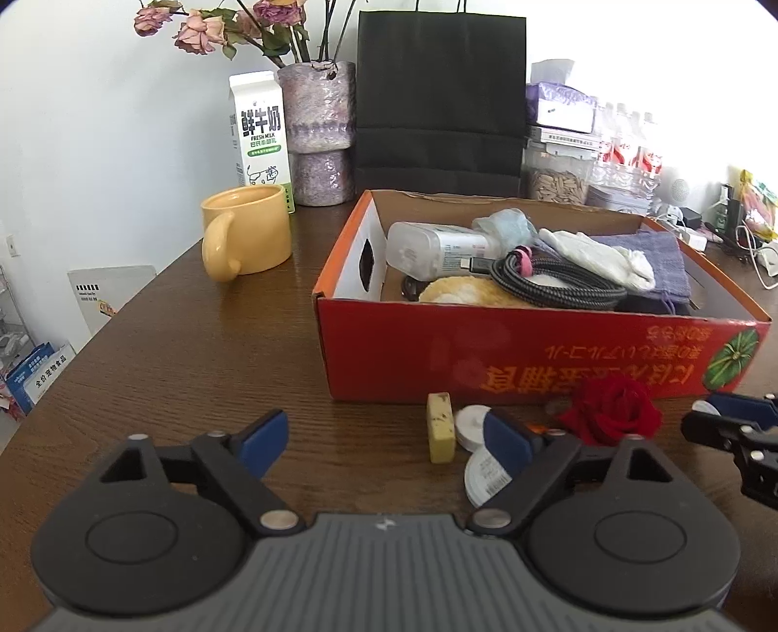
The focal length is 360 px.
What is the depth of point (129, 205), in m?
0.690
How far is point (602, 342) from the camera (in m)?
0.169
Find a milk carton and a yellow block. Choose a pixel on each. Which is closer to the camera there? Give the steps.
Milk carton: at (257, 121), depth: about 43.8 cm
Yellow block: at (438, 402), depth: about 18.2 cm
Comparison: 18.2 < 43.8
Closer to the camera: yellow block
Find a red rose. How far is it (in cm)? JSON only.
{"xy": [611, 407], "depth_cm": 15.2}
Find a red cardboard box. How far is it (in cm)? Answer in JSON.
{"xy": [387, 347], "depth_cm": 18.2}
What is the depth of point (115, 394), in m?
0.210
